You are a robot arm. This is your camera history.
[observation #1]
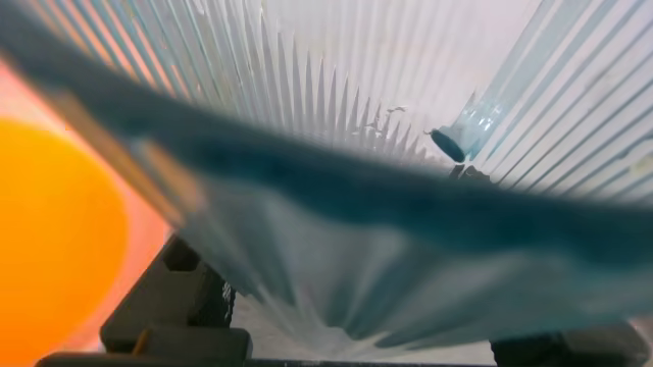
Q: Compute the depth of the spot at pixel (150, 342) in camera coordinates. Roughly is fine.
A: The camera depth at the spot at pixel (150, 342) is 60 mm.
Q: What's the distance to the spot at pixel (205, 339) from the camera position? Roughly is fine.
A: In this image, the depth of the spot at pixel (205, 339) is roughly 62 mm.
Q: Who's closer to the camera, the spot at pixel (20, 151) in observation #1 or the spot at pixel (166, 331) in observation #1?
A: Looking at the spot at pixel (20, 151) in observation #1 and the spot at pixel (166, 331) in observation #1, what sits nearer the lens is the spot at pixel (166, 331) in observation #1.
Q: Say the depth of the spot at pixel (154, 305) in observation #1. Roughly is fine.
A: The distance from the camera to the spot at pixel (154, 305) in observation #1 is 69 mm.
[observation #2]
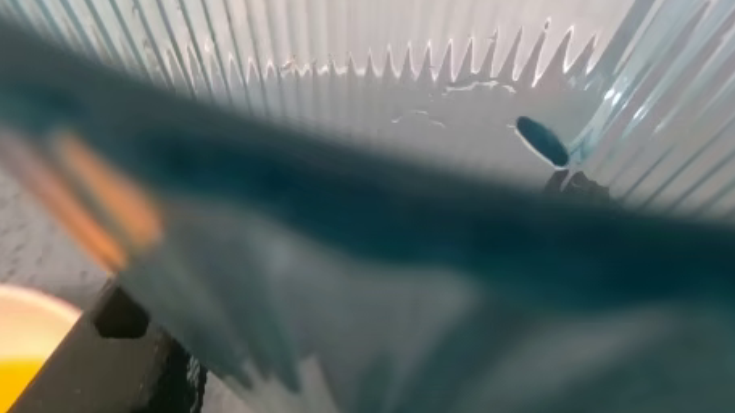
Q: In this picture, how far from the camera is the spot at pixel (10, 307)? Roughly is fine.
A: The picture puts the spot at pixel (10, 307) at a depth of 175 mm.
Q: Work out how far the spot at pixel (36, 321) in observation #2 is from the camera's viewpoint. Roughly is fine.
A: In camera coordinates, the spot at pixel (36, 321) in observation #2 has a depth of 177 mm.
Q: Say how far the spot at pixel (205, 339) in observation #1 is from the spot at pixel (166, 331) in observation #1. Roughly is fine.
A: Taking depth into account, the spot at pixel (205, 339) in observation #1 and the spot at pixel (166, 331) in observation #1 are 7 mm apart.
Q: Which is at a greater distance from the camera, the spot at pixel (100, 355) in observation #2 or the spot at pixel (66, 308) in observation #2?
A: Between the spot at pixel (66, 308) in observation #2 and the spot at pixel (100, 355) in observation #2, the one that lies farther from the camera is the spot at pixel (66, 308) in observation #2.
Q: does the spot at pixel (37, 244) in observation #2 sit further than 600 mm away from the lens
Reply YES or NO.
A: NO.
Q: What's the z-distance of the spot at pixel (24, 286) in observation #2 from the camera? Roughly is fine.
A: The distance between the camera and the spot at pixel (24, 286) in observation #2 comes out to 255 mm.
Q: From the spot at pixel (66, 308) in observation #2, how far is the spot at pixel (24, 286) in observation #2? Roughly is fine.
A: The direct distance between the spot at pixel (66, 308) in observation #2 and the spot at pixel (24, 286) in observation #2 works out to 107 mm.
